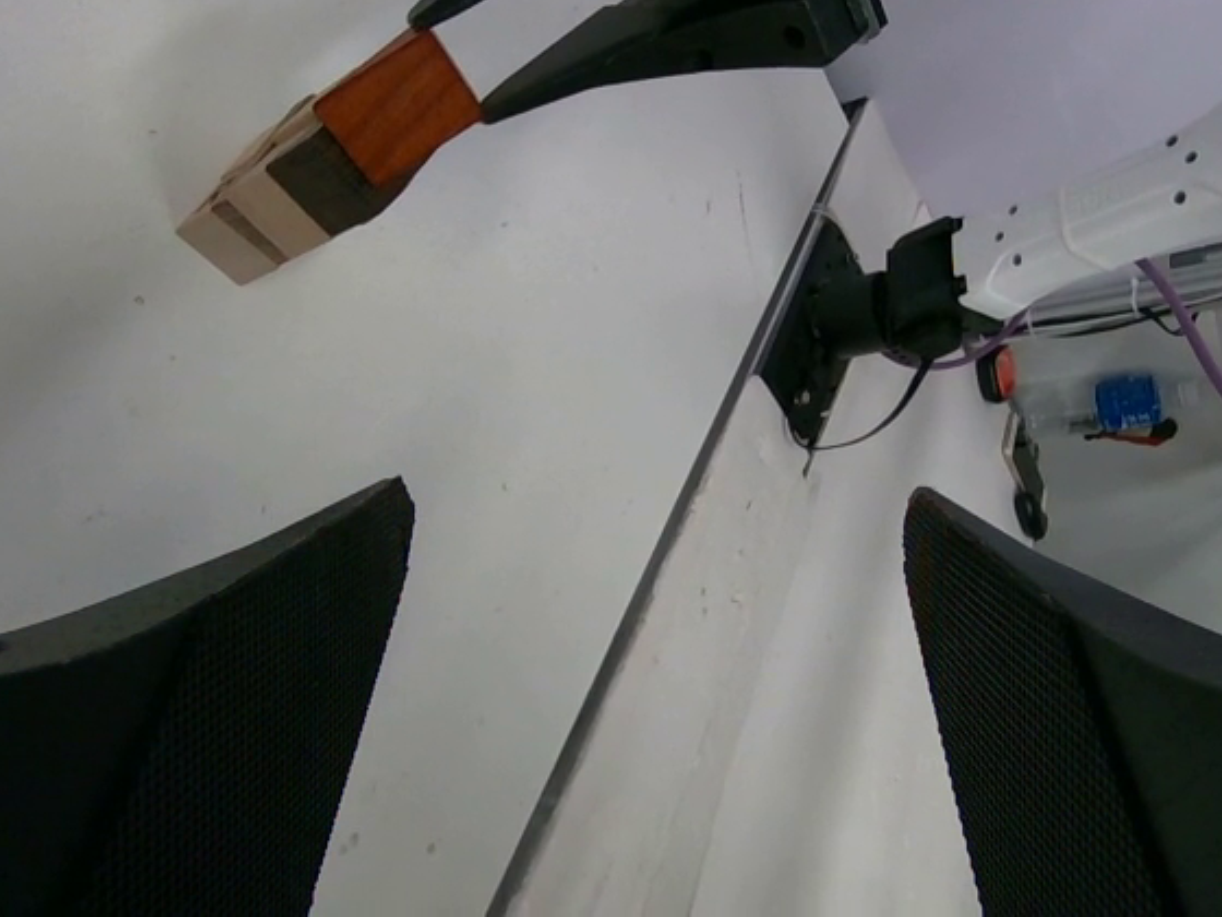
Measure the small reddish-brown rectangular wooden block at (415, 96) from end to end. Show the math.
Physical span: about 4.1 cm
Opposite edges: (346, 150), (455, 66)
Span in pixels = sqrt((455 - 346)^2 + (150 - 66)^2) = 138 px
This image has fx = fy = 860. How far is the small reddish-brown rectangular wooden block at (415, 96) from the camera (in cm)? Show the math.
Distance from the camera = focal length * physical span / span in pixels = 860 * 4.1 / 138 = 25.6 cm
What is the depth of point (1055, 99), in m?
0.785
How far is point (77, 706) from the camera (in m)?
0.070
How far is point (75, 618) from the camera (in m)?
0.085
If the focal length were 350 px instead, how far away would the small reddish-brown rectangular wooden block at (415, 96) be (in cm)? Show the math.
Distance from the camera = focal length * physical span / span in pixels = 350 * 4.1 / 138 = 10.4 cm
